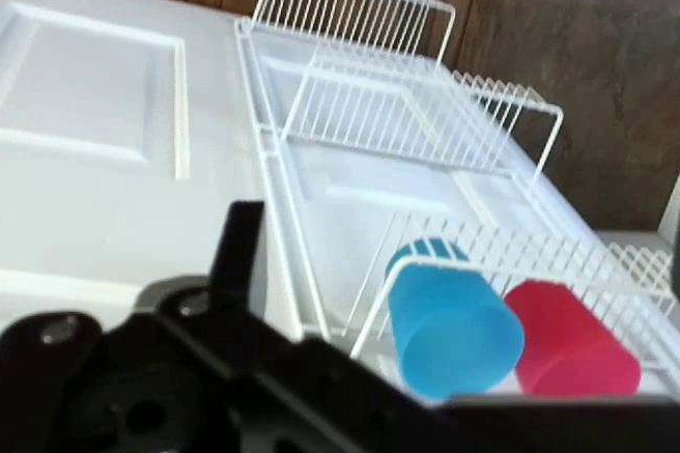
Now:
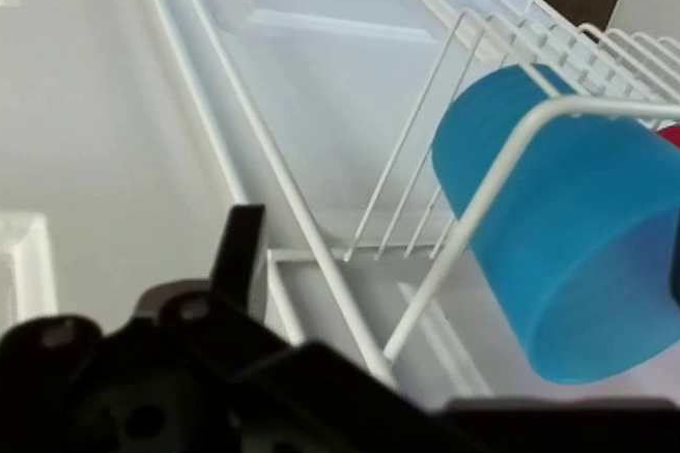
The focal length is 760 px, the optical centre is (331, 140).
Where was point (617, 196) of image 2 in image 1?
[438, 302]
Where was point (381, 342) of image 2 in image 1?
hidden
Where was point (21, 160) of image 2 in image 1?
[182, 267]
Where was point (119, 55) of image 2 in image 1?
hidden
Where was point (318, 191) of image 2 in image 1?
[340, 300]
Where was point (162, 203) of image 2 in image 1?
hidden
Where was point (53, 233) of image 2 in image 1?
hidden
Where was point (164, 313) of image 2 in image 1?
on the gripper
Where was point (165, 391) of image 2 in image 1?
on the gripper
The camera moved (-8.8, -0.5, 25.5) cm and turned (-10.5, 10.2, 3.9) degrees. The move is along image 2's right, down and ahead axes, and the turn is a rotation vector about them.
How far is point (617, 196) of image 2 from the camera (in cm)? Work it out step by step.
Match in image 1: (438, 302)
Lens distortion: small
Without the rotation = (438, 302) rotated by (10.5, -10.2, -3.9) degrees = (307, 156)
Shift in x = 307 - 617 = -310 px
Pixels from centre = 307 - 331 = -24 px
Depth = (focal length * move right - pixels from centre * move ahead) / shift = (760 * (-8.8) - (-24) * 25.5) / (-310) = (-6688 - (-612)) / (-310) = -6076 / (-310) = 19.6 cm
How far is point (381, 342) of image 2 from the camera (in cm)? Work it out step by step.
Match in image 1: hidden, so can't triangulate
Depth ~ 27.7 cm
